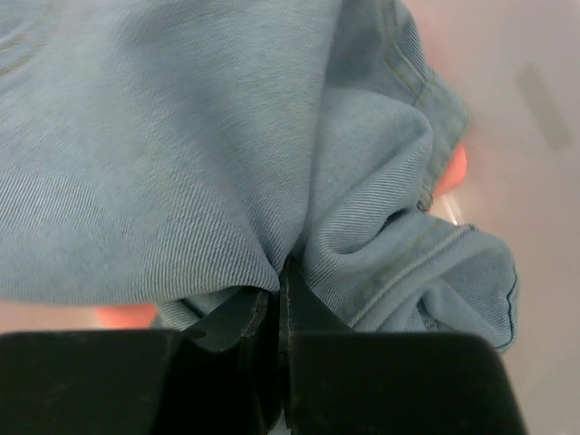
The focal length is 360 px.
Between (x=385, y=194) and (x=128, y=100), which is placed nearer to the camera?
(x=128, y=100)

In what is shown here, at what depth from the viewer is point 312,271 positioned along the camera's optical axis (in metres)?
0.133

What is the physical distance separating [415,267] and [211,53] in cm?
11.6

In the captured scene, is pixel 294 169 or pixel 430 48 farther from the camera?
pixel 430 48

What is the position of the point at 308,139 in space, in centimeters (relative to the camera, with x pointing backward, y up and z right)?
(-13.1, 3.0, 0.6)

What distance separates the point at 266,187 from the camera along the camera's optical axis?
0.124m

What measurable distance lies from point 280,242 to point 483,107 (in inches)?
6.59

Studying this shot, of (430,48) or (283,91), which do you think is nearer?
(283,91)

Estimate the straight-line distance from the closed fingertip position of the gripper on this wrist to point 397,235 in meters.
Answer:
0.052

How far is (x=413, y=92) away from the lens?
19.7cm

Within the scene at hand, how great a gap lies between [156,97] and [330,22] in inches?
2.91

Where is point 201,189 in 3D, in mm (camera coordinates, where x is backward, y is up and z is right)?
(-110, 9, -28)

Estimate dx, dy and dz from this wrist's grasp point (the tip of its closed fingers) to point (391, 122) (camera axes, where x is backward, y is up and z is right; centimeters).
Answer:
(-1.2, 6.3, 5.0)

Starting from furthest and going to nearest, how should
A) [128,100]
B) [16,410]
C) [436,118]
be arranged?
[436,118]
[128,100]
[16,410]

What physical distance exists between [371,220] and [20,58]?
0.529 feet

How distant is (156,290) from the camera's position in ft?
0.359

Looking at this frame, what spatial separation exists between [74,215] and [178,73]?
59 millimetres

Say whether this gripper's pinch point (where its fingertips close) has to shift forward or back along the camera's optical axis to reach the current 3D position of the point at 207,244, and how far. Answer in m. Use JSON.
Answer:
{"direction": "back", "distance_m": 0.044}

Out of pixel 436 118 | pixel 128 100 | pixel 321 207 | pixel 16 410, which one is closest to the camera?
pixel 16 410

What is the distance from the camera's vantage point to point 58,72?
0.137 metres

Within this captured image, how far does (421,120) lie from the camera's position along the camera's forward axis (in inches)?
6.77

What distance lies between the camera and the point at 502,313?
17.5cm

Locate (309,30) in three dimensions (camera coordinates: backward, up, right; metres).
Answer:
(-0.135, 0.072, 0.007)

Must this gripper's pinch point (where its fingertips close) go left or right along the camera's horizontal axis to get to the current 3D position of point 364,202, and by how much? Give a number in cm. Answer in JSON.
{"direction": "right", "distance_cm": 3.5}

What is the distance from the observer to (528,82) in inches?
6.99

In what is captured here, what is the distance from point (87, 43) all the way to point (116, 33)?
1.7 centimetres

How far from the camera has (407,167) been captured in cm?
15.8
